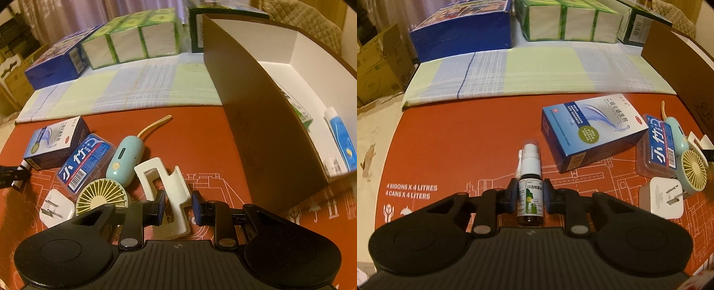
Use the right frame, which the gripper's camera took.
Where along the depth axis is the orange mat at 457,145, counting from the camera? Around 0.195 m.
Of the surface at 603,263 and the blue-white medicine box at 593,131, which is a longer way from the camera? The blue-white medicine box at 593,131.
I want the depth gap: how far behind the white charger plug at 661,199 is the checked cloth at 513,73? Looks like 0.135 m.
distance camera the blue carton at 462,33 The blue carton at 462,33 sits about 0.264 m away.
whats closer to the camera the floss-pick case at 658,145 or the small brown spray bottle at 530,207 The small brown spray bottle is closest.
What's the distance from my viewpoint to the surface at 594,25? That's 0.305 m.
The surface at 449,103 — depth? 0.234 m or so.
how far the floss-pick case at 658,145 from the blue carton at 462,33 Estimated: 0.386 m.
